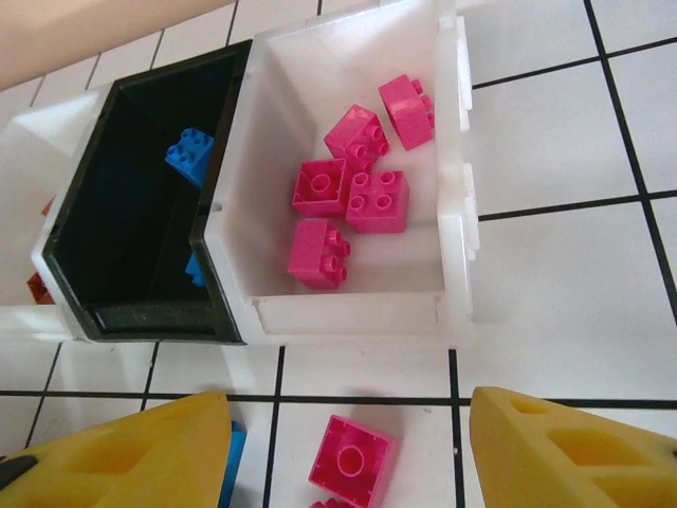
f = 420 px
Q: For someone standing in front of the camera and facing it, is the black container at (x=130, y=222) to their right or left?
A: right
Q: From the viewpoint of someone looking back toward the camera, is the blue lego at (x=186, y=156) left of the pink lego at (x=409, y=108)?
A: no
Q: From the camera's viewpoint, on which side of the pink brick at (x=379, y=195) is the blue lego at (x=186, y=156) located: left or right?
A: left
